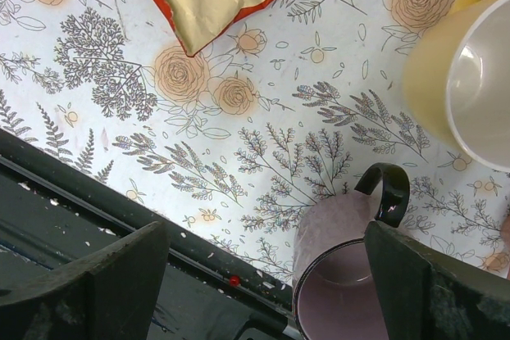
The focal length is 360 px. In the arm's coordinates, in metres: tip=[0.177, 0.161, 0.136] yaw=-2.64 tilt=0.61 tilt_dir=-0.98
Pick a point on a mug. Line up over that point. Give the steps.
Mug: at (507, 72)
Spot straight below the gripper: (278, 166)
Offset right in the picture ≈ 0.145 m
Offset up in the picture ≈ 0.067 m
Picture right, in the arm's axes = (cos(yaw), sin(yaw)) = (cos(-2.64), sin(-2.64)) = (-0.877, -0.481)
Picture up, in the arm's axes = (-sin(yaw), cos(yaw)) = (0.481, -0.877)
Move = offset right × picture right + offset up × picture up = 0.145 × (-0.877, -0.481) + 0.067 × (0.481, -0.877) = (-0.095, -0.129) m
Goal = tip + move = (0.177, 0.161) + (-0.095, -0.129) = (0.082, 0.032) m
Distance to move = √((-0.095)² + (-0.129)²) = 0.160 m
Lined up to begin with (within 0.02 m)? 0.160 ≥ 0.02, so no
